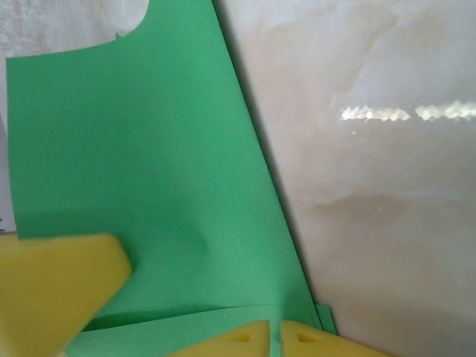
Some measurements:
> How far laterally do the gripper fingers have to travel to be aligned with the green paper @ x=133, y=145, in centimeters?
4.4 cm to the left.
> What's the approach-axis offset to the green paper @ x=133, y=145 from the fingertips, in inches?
Approx. 1.4 in.
